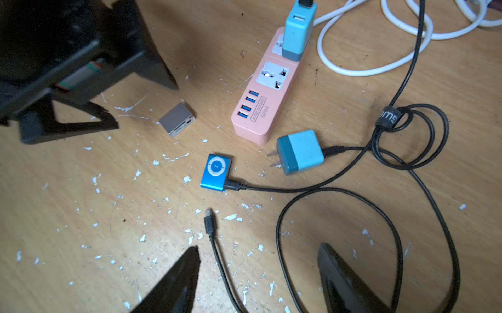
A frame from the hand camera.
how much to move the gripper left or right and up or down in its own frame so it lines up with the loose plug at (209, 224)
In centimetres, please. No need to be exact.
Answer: To line the gripper up with the loose plug at (209, 224) in its own frame, it should move 5 cm left and 7 cm down.
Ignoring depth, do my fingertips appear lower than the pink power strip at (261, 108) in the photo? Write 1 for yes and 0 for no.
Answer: 1.
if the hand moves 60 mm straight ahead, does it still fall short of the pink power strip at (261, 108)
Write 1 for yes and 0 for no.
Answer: 1
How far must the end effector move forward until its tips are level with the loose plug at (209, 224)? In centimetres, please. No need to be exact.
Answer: For the fingertips to be even with the loose plug at (209, 224), the arm must advance 8 cm.
